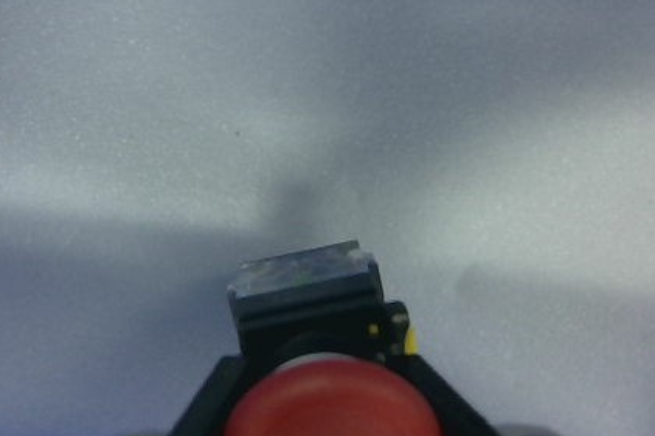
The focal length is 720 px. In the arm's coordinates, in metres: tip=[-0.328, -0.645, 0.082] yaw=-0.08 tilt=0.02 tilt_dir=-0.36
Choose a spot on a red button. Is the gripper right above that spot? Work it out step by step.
Red button: at (329, 430)
Where the gripper would land: (302, 309)
Gap right in the picture ≈ -0.001 m
Gap up in the picture ≈ 0.014 m (measured in the arm's xy plane; from this camera angle, the point appears below the landing spot)
Picture right, in the arm's axes = (cos(yaw), sin(yaw)) = (cos(-0.08), sin(-0.08)) = (0.997, -0.080)
Picture up, in the arm's axes = (-sin(yaw), cos(yaw)) = (0.080, 0.997)
Move = gap right × picture right + gap up × picture up = -0.001 × (0.997, -0.080) + 0.014 × (0.080, 0.997) = (0.000, 0.014) m
Goal = tip + move = (-0.328, -0.645) + (0.000, 0.014) = (-0.328, -0.631) m
Distance to move = √(0.000² + 0.014²) = 0.014 m
Lined up (within 0.02 m)? 0.014 < 0.02, so yes
